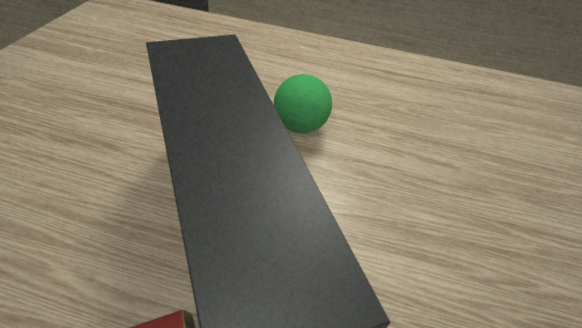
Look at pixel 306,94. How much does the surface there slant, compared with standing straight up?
55°.
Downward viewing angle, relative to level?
46°.
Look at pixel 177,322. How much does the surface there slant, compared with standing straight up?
61°.
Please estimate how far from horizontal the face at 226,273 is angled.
0°.
